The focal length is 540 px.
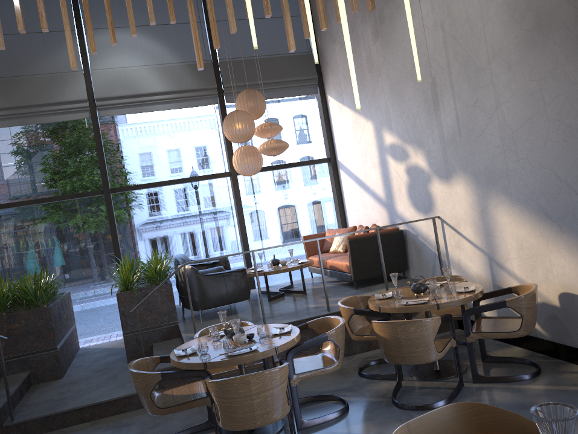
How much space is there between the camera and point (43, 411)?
5.41m

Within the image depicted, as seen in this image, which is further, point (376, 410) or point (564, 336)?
point (564, 336)

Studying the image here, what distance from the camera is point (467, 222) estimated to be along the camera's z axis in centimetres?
602

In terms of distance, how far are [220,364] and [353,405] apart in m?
1.39

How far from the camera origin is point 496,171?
539 cm

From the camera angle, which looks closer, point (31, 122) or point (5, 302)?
point (5, 302)

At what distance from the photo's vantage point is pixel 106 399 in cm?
546

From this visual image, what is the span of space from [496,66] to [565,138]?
108cm

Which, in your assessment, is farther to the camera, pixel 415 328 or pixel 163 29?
pixel 163 29

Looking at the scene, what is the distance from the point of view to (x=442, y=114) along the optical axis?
6139mm

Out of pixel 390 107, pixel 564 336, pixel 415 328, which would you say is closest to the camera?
pixel 415 328

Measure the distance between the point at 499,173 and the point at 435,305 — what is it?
1.62 metres

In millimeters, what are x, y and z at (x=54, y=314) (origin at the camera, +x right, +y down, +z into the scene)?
(-2950, 1225, 6761)

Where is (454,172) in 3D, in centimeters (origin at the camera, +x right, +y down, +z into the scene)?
(189, -51, 610)

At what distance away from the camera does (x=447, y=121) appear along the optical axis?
6.07m

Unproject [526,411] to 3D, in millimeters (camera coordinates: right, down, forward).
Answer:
(1772, 1450, 3983)

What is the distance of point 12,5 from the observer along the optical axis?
831cm

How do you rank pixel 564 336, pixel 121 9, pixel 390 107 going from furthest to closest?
pixel 121 9
pixel 390 107
pixel 564 336

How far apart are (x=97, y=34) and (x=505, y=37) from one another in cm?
639

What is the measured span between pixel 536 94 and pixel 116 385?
16.9 ft

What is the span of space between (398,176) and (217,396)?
15.3ft

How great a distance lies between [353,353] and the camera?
6.16 meters

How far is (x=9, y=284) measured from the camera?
22.5ft
